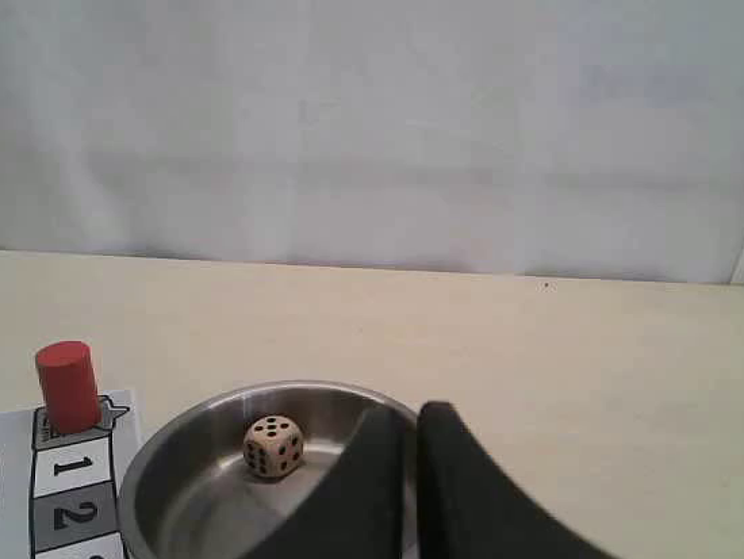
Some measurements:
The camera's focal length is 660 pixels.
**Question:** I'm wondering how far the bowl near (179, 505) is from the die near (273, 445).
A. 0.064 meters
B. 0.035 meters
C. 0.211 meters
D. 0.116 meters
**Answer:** A

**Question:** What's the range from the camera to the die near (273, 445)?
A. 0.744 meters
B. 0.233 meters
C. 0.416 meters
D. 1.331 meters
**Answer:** C

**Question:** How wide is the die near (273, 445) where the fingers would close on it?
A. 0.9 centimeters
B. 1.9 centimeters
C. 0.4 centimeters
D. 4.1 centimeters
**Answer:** D

